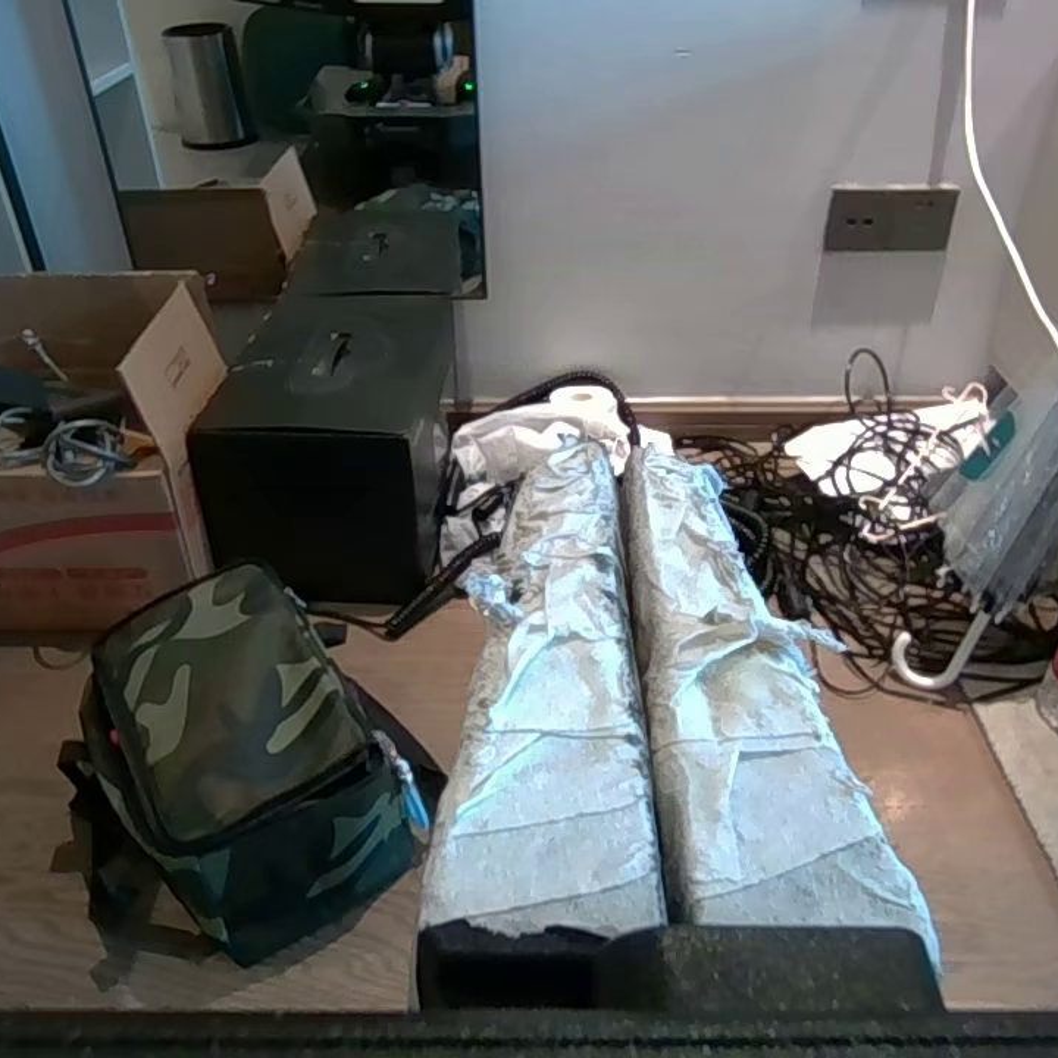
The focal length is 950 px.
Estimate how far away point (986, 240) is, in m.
1.309
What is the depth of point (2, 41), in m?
1.140
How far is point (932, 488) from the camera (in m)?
1.246
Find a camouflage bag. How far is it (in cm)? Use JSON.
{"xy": [253, 788], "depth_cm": 75.0}
